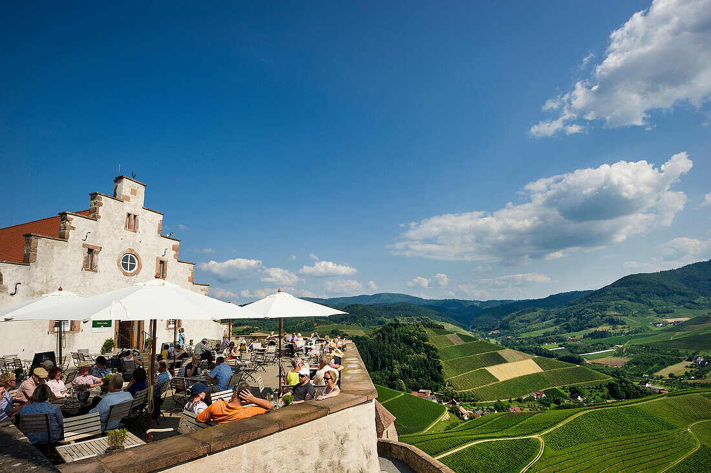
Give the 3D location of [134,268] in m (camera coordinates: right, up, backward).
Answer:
(-13.54, -1.96, -21.67)

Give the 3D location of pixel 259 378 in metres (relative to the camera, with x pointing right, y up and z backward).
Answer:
(-2.97, -4.39, -10.93)

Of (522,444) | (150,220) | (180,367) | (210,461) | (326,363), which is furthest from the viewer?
(522,444)

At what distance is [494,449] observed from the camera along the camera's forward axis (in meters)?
50.3

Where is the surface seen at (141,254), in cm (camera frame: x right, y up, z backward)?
(-1345, -112, -2217)

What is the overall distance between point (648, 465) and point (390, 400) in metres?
42.8

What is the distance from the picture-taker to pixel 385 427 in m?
19.9

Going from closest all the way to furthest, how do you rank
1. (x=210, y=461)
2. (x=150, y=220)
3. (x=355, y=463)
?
1. (x=210, y=461)
2. (x=355, y=463)
3. (x=150, y=220)

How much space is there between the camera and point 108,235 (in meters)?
20.5

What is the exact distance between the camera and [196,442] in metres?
4.13

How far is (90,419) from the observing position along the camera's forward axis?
5.84 metres

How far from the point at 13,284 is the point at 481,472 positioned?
50.8 meters

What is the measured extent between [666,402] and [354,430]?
328ft

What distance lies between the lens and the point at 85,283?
19047mm

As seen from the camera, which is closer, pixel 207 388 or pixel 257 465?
pixel 257 465

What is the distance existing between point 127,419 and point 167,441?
3.88m

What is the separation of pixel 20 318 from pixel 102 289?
39.4 feet

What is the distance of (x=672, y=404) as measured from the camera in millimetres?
74312

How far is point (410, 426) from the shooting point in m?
65.4

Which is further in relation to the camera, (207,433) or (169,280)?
(169,280)

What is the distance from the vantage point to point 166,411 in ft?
28.9

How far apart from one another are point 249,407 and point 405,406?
77174mm
